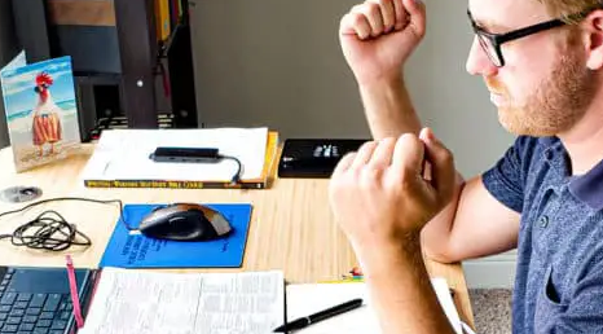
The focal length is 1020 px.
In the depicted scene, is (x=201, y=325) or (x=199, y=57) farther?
(x=199, y=57)

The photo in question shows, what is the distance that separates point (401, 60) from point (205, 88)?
4.19 ft

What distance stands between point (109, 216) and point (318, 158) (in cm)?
37

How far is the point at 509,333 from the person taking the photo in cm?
270

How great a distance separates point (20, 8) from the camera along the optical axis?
209 cm

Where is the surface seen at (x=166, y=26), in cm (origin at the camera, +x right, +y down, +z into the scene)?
(-29, -31, 224)

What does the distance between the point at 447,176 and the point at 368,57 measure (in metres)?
0.48

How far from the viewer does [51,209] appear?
160cm

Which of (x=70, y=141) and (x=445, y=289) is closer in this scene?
(x=445, y=289)

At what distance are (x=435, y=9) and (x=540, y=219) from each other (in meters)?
1.42

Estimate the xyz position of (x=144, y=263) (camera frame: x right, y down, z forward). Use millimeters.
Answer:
(-219, 135, 1427)

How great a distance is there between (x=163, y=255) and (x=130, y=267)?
5 cm

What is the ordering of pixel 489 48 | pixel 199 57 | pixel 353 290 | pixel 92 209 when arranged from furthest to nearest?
pixel 199 57 → pixel 92 209 → pixel 353 290 → pixel 489 48

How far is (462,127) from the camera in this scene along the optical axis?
2.74 meters

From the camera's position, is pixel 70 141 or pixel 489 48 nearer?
pixel 489 48

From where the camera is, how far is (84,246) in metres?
1.48

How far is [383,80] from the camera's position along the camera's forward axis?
1.51 m

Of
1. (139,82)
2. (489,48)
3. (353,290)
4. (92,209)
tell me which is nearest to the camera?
(489,48)

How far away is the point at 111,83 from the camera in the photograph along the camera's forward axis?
2136 mm

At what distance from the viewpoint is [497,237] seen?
1.46 metres

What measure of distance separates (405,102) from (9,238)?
2.03 feet

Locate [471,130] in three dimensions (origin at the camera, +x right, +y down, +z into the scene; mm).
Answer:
(457, -99, 2745)

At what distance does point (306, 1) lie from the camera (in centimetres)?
262
